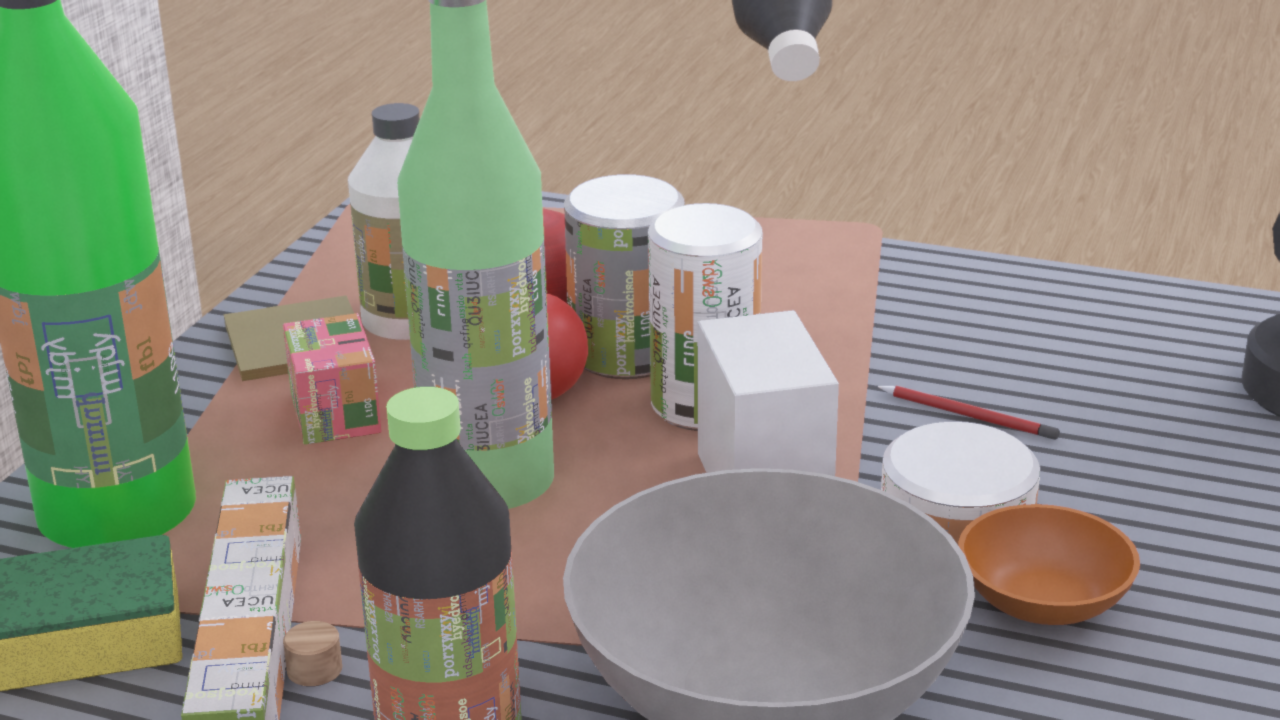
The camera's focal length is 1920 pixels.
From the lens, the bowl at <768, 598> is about ninety-seven centimetres away.
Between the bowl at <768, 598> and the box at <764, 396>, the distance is eleven centimetres.
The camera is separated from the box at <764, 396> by one hundred one centimetres.
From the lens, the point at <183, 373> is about one hundred twenty-two centimetres away.
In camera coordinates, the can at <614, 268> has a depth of one hundred sixteen centimetres.
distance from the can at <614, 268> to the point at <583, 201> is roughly five centimetres
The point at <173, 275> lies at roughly one hundred sixty centimetres from the camera.
